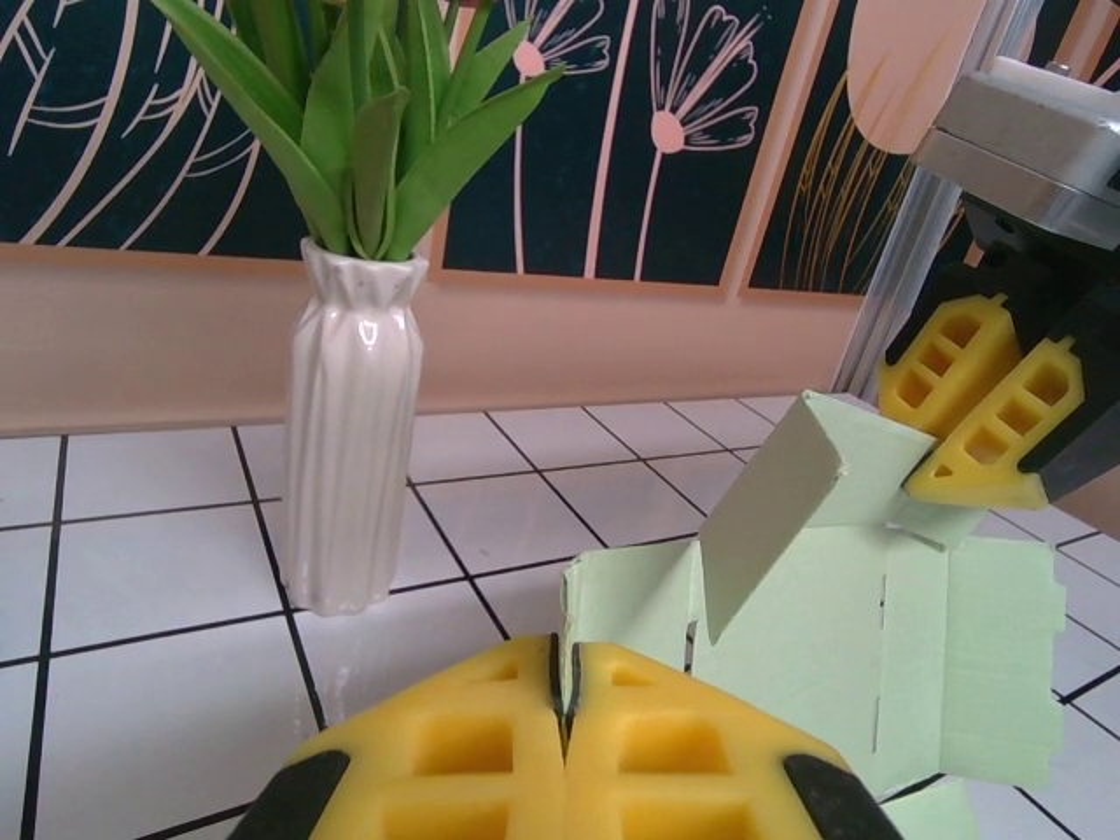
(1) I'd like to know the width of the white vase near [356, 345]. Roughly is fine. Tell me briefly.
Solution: The real-world width of the white vase near [356, 345] is close to 0.05 m.
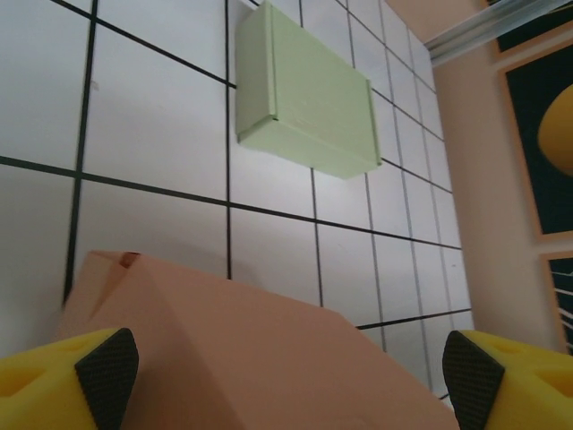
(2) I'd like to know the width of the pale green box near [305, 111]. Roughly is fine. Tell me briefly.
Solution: The real-world width of the pale green box near [305, 111] is close to 0.16 m.
